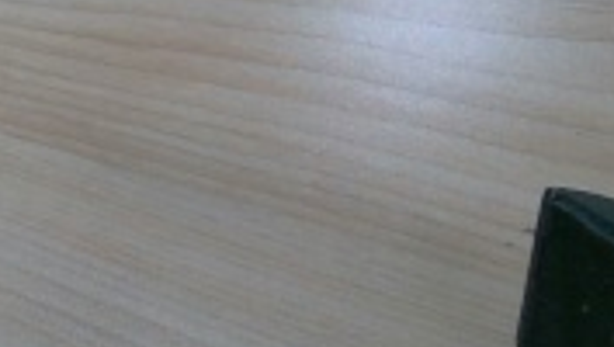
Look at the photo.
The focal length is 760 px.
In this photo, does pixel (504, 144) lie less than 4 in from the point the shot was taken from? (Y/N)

N

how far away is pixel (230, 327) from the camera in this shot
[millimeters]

It's roughly 123 mm from the lens.

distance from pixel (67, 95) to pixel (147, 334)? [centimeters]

Approximately 5.6 cm.

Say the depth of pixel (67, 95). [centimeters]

Estimated at 14.7 cm.

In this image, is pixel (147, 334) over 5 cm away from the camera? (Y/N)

Y

